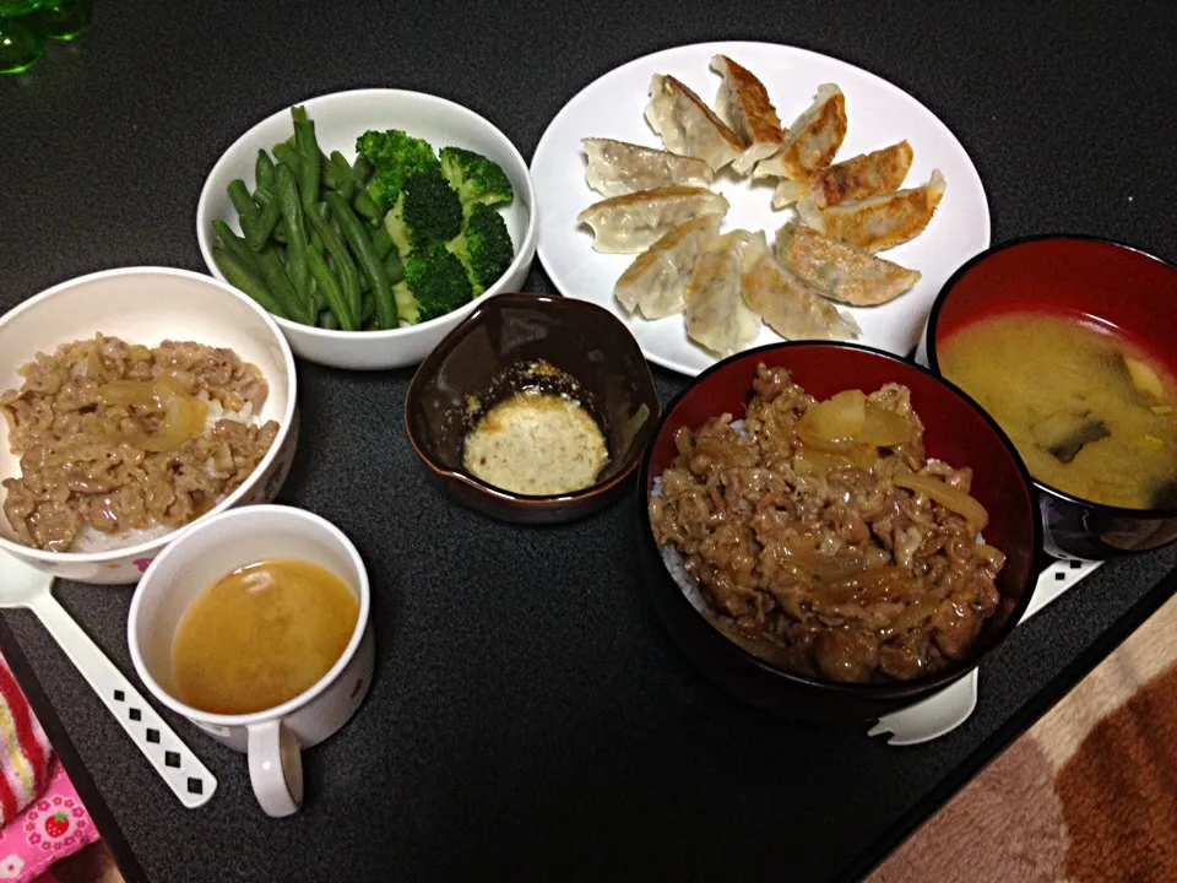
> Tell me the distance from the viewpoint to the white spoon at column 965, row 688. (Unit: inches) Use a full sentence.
The z-distance from the camera to the white spoon at column 965, row 688 is 18.4 inches.
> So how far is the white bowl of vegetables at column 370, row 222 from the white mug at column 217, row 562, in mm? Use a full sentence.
The distance of the white bowl of vegetables at column 370, row 222 from the white mug at column 217, row 562 is about 183 millimetres.
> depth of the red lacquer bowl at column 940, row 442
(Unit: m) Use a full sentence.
In this image, the depth of the red lacquer bowl at column 940, row 442 is roughly 0.477 metres.
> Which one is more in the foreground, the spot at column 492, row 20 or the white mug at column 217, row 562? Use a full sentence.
In this photo, of the spot at column 492, row 20 and the white mug at column 217, row 562, the one closer to the camera is the white mug at column 217, row 562.
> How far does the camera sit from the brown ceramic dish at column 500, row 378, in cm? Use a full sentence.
The brown ceramic dish at column 500, row 378 lies at roughly 51.9 centimetres from the camera.
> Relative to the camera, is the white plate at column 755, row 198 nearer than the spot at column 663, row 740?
Nope.
